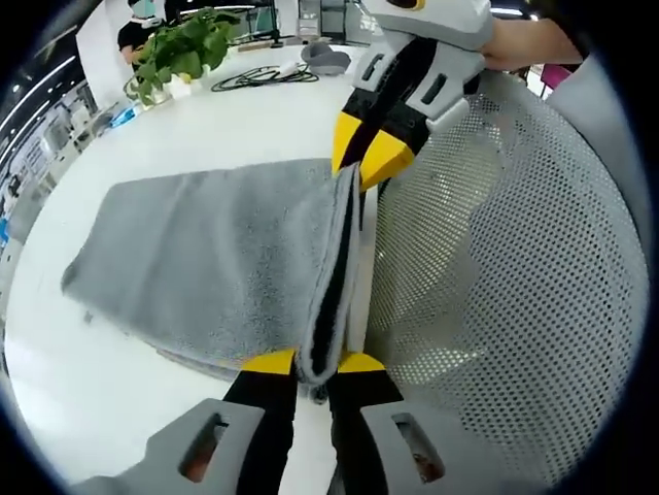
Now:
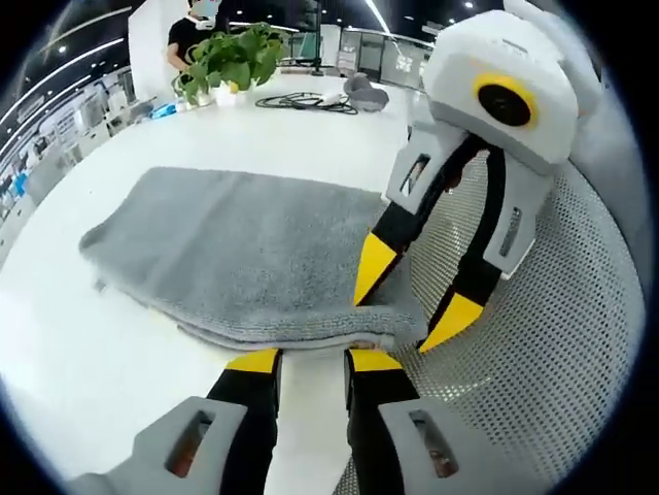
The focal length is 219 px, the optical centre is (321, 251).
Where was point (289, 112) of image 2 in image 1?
[246, 91]
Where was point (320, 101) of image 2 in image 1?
[277, 74]
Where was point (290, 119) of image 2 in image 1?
[247, 98]
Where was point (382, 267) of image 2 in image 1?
moved
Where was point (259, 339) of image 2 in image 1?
[229, 357]
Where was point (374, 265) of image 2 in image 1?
moved
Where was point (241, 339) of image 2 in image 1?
[211, 363]
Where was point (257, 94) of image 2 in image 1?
[213, 78]
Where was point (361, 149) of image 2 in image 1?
[324, 116]
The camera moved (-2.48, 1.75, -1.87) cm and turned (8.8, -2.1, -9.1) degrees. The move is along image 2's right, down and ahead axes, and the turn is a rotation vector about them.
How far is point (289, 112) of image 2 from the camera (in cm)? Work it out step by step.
In image 1: (246, 91)
Lens distortion: too large to triangulate
Depth by eye ≈ 47.7 cm
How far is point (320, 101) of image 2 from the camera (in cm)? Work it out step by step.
In image 1: (277, 74)
Lens distortion: too large to triangulate
Depth by eye ≈ 50.6 cm
